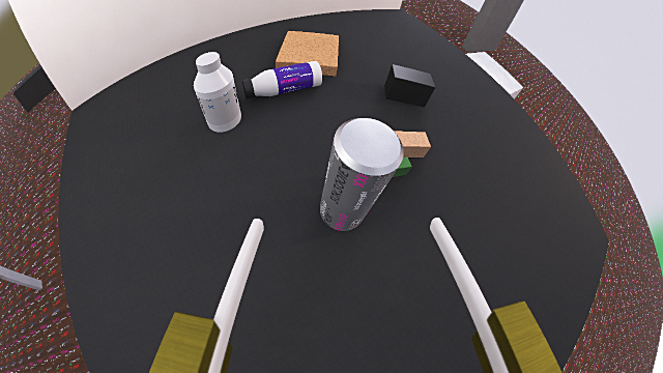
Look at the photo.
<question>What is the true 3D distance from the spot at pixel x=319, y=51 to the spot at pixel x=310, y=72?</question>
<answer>9.6cm</answer>
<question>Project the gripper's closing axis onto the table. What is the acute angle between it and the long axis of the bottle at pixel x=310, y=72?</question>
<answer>24 deg</answer>
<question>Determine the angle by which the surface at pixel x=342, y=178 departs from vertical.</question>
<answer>0 deg</answer>
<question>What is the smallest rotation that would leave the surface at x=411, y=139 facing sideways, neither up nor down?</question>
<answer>90 deg</answer>
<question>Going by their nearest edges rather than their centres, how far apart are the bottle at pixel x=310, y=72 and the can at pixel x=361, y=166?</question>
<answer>17.7cm</answer>
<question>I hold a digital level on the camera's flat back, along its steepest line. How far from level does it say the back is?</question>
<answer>28 deg</answer>
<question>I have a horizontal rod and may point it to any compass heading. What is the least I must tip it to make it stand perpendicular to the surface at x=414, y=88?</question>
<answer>1 deg</answer>
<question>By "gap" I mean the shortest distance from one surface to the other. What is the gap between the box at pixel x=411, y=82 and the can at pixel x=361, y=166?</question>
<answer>19.5cm</answer>
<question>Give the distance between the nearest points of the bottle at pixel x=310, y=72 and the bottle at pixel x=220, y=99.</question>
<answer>1.6cm</answer>
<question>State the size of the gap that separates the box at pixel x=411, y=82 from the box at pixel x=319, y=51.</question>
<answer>9.0cm</answer>
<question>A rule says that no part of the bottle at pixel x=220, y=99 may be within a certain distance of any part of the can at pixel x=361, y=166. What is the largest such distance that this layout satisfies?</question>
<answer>16.9cm</answer>
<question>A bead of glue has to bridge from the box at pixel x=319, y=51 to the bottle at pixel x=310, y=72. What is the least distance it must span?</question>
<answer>0.7cm</answer>
